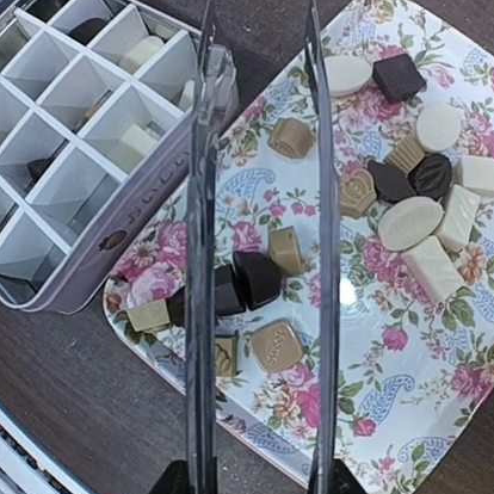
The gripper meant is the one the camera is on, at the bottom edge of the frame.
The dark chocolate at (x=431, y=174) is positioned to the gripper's right.
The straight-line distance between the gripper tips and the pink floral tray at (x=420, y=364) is 15.6 centimetres.
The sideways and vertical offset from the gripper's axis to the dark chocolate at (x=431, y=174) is 10.2 centimetres right and 4.6 centimetres up.
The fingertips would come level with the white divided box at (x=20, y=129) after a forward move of 15.7 centimetres.
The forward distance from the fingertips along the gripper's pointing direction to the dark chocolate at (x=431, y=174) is 15.4 centimetres.
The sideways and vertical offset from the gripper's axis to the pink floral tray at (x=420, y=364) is 9.6 centimetres right and 5.4 centimetres down.
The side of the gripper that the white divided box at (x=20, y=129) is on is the left.
